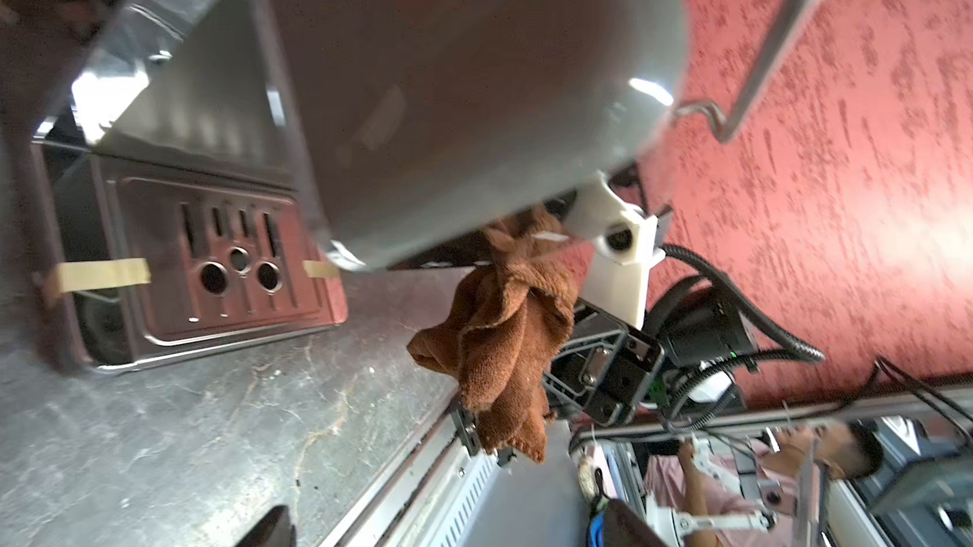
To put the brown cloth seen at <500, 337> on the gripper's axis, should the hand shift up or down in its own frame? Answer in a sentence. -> For pointing at the brown cloth seen at <500, 337>, the required vertical shift in the gripper's frame is down.
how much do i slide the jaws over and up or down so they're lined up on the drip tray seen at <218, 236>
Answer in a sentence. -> The in-plane displacement between the gripper axis and the drip tray seen at <218, 236> amounts to 13.9 centimeters left and 1.3 centimeters up.
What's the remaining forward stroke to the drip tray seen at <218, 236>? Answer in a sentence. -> The forward distance from the fingertips along the gripper's axis to the drip tray seen at <218, 236> is 16.6 centimeters.
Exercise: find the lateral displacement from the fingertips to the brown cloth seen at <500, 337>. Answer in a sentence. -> The side offset from the fingertips to the brown cloth works out to 2.9 centimeters right.
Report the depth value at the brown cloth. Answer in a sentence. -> Along the camera's viewing axis, the brown cloth is 21.8 centimeters out.
